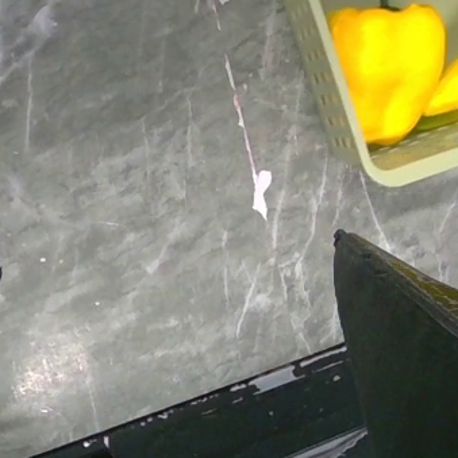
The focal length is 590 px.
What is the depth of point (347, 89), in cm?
34.9
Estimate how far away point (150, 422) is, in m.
0.381
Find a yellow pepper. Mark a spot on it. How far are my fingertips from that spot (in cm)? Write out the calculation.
Where the fingertips would meet: at (162, 242), depth ≈ 14.9 cm
Yellow pepper: at (388, 38), depth ≈ 33.9 cm
Ahead = object depth - fingertip depth = 33.9 - 14.9 = 19.0 cm
Right of the fingertips ≈ 12.4 cm
Down from the fingertips ≈ -9.6 cm
Total distance = √(ahead² + right² + down²) = √(19.0² + 12.4² + (-9.6)²) = 24.6 cm
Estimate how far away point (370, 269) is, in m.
0.119
